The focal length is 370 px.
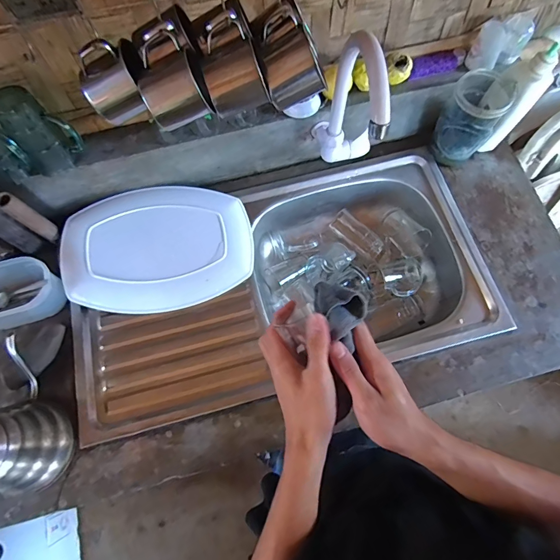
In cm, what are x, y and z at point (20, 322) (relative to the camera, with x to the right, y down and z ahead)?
(-44.8, 7.3, 64.1)

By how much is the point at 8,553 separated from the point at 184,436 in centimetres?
85.7

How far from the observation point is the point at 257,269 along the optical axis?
79.9cm

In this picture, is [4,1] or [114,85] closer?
[4,1]

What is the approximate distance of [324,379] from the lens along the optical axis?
0.355 meters

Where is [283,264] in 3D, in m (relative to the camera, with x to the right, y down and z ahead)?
(0.008, -0.034, 0.810)

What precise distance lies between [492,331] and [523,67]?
1.468 feet

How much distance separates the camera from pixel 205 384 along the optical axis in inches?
24.95

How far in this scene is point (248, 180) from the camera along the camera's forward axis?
77.8 centimetres

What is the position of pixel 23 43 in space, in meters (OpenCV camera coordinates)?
(-0.381, -0.352, 0.550)

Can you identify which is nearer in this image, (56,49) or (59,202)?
(56,49)

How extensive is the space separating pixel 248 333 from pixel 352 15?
0.567m

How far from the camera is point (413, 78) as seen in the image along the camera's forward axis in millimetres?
681

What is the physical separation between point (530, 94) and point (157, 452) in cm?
86.7

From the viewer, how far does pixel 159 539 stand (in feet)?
4.322

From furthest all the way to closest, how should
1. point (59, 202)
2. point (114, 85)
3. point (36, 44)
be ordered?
1. point (59, 202)
2. point (36, 44)
3. point (114, 85)

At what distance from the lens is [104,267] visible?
660 millimetres

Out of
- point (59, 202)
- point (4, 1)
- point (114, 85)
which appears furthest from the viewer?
point (59, 202)

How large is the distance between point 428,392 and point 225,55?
56.9cm

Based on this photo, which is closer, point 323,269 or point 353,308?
point 353,308

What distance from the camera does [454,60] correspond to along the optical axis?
690 millimetres

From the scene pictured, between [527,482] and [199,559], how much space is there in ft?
4.390

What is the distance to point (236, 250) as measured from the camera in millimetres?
691
